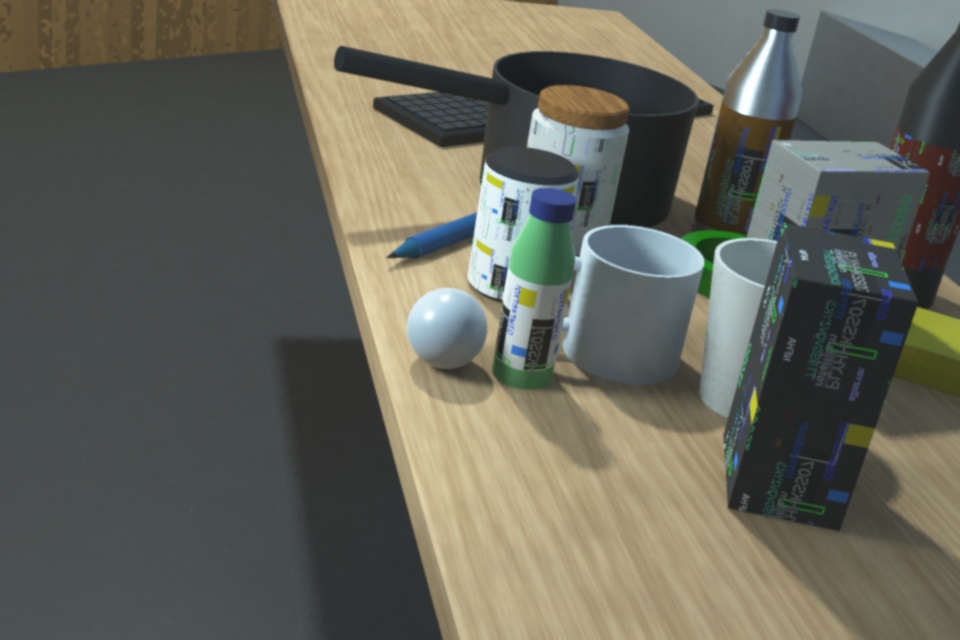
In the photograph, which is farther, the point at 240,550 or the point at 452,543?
the point at 240,550

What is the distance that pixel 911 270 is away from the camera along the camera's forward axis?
104.2 cm

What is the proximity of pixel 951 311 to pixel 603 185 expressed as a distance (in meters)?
0.341

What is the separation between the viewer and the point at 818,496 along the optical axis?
28.81 inches

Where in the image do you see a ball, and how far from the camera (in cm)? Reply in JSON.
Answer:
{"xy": [447, 328], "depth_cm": 81.6}

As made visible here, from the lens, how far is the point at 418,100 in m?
1.349

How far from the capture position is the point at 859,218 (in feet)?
2.967

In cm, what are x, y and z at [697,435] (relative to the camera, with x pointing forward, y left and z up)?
(81.9, -14.9, -7.9)

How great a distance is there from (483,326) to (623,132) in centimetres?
26.4

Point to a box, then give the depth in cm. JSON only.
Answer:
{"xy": [815, 375], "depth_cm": 69.7}

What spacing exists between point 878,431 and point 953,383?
0.347 ft

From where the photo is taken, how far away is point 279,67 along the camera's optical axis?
3.611 m

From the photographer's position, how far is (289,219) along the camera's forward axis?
261.4cm

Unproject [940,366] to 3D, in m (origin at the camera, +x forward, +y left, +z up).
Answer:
(0.923, -0.354, -0.036)

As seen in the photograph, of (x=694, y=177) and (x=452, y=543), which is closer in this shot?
(x=452, y=543)

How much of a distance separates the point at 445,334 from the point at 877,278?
28.4 centimetres

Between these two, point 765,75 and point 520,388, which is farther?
point 765,75

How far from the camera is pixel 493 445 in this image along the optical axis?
30.37 inches

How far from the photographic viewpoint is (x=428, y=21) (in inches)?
69.10
